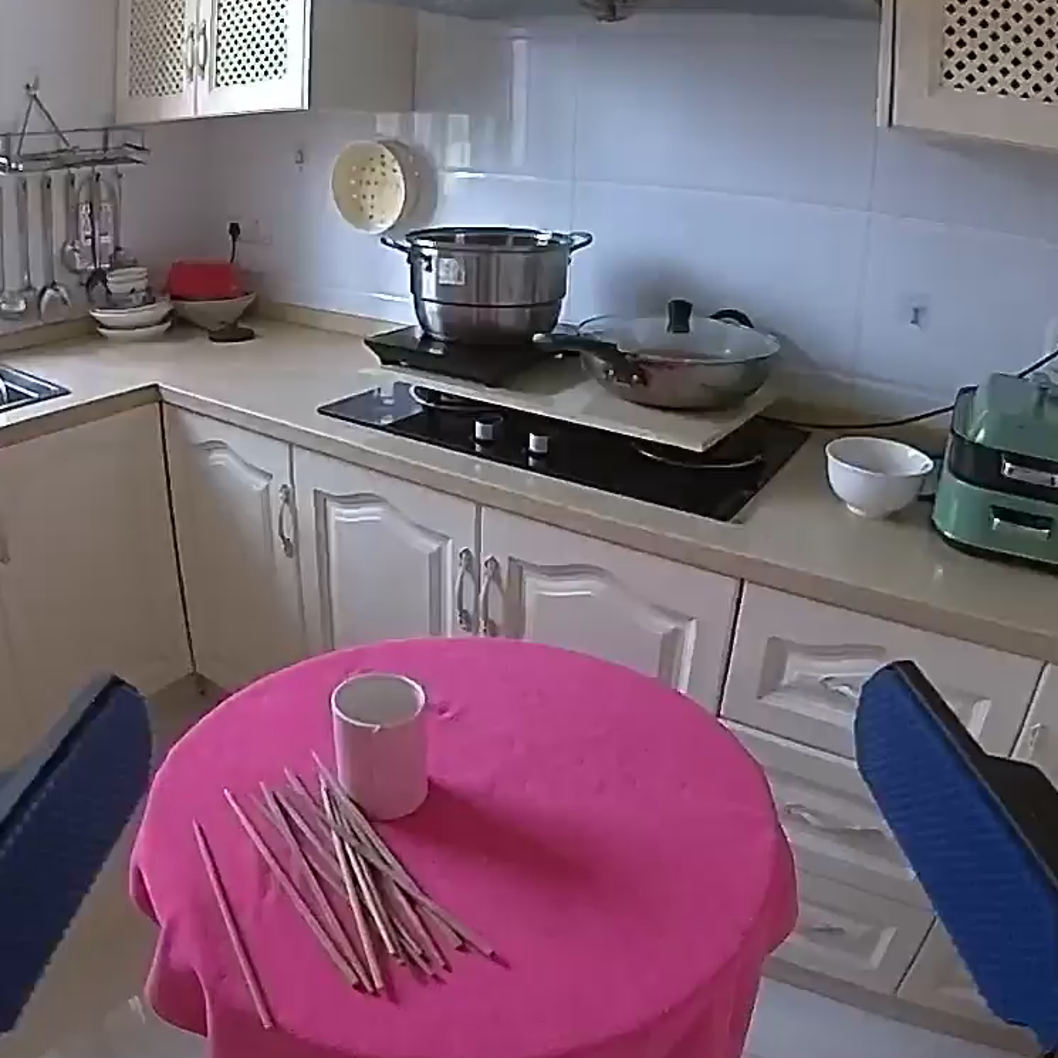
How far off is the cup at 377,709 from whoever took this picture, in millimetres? 739 millimetres
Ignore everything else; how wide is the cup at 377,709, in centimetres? 7.6 centimetres
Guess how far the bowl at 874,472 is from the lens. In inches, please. 47.0 inches
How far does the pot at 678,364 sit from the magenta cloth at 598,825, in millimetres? 705 millimetres
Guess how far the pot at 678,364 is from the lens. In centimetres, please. 123.6 centimetres
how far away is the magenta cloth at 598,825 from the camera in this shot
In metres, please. 0.709 metres
